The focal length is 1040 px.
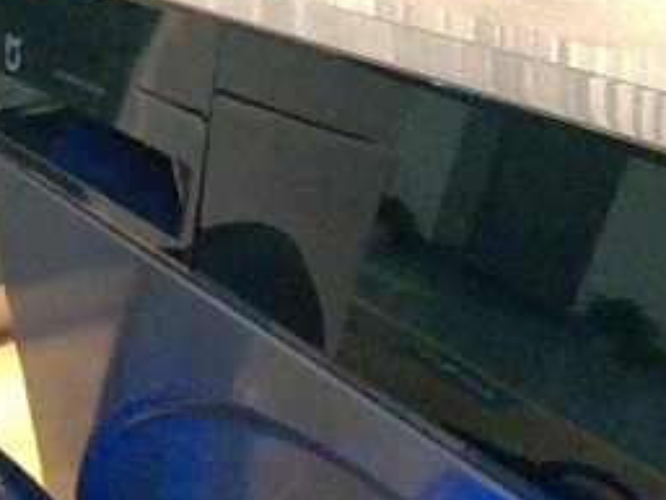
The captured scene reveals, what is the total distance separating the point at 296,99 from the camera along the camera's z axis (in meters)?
0.32

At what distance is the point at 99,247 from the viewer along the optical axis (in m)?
0.43

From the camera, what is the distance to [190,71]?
1.153ft

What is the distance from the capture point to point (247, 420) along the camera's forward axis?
0.39 metres

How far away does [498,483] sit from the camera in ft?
0.97

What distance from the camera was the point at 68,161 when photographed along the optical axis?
1.395 feet
